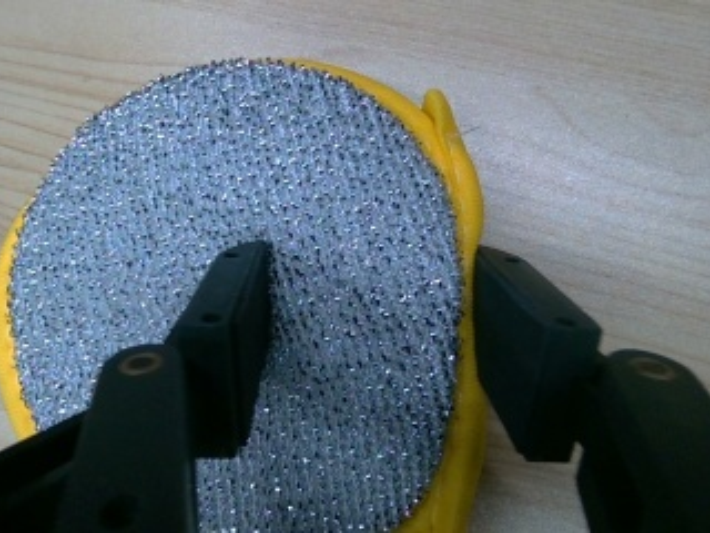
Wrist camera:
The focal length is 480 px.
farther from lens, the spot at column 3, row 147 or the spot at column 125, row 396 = The spot at column 3, row 147.
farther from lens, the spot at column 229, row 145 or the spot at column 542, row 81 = The spot at column 542, row 81.
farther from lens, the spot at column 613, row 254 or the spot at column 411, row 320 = The spot at column 613, row 254.
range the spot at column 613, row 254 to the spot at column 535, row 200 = 2.1 cm.
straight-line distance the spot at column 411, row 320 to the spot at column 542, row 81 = 7.0 cm.
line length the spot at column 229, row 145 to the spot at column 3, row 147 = 9.0 cm.
